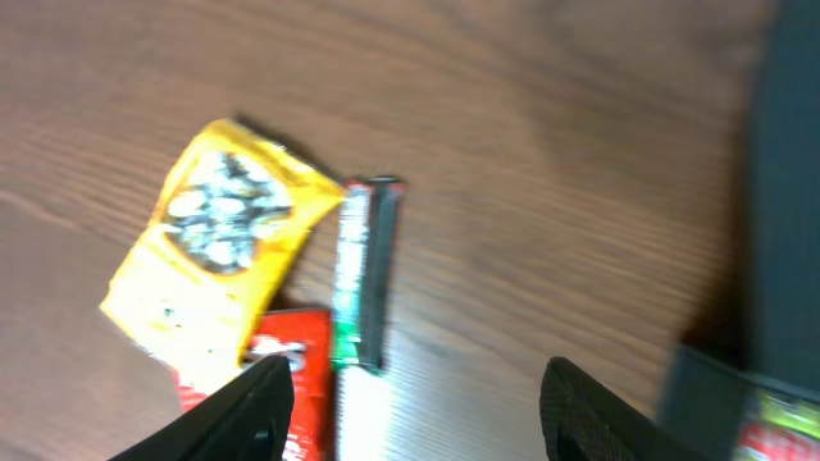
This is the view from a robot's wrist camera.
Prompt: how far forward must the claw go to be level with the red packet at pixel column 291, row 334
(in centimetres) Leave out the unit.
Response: 15.5

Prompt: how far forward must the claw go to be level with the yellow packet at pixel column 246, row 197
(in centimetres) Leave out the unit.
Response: 18.8

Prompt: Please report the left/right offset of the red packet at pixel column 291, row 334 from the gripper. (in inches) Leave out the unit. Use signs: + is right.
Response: -3.3

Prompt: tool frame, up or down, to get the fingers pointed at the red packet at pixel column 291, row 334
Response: down

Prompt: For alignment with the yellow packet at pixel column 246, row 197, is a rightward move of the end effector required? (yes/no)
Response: no

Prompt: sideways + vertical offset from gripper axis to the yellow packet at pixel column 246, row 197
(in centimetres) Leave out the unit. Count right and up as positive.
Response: [-11.1, -3.0]

